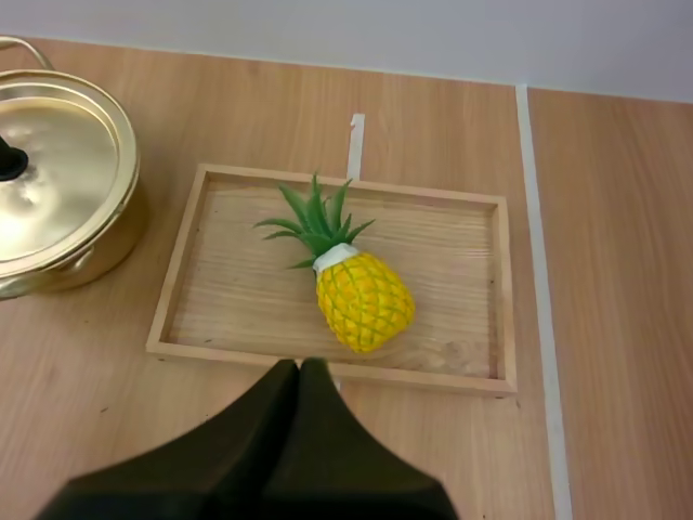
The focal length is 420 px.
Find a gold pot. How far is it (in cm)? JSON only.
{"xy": [54, 184], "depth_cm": 28.2}
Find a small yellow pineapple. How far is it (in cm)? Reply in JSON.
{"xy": [352, 286], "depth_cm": 27.2}
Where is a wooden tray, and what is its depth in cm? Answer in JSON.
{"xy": [229, 304], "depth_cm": 32.1}
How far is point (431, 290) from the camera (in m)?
0.33
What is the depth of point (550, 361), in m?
0.32
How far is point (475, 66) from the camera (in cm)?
41.5
